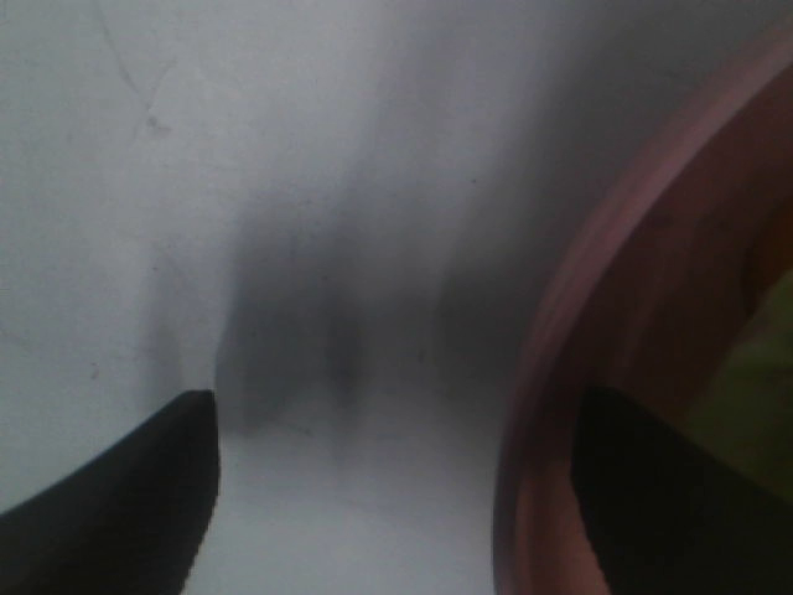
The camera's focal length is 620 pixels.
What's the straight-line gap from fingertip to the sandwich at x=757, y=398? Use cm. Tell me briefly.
Roughly 6.3 cm.

